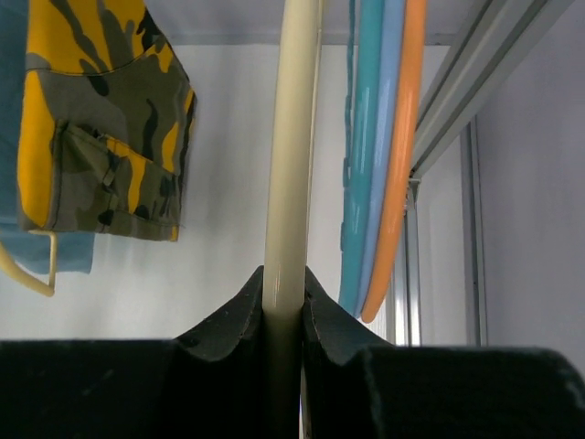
[request] depth of the yellow-and-black patterned garment near (101, 120)
(Unit: cm) Round it. Digits only.
[reply] 35
[request] Can you tell how far the spot at (443, 27) is from the camera, in cm? Round it. Digits only.
[reply] 63
[request] what depth is the spot at (275, 60) at
(Unit: cm) Round it. Digits only.
[reply] 66
[request] Quick one: depth of the spot at (415, 95), in cm? Round it. Digits only.
[reply] 19
[request] Which is the closer of the two, the spot at (195, 56) or the spot at (386, 144)?
[reply] spot at (386, 144)
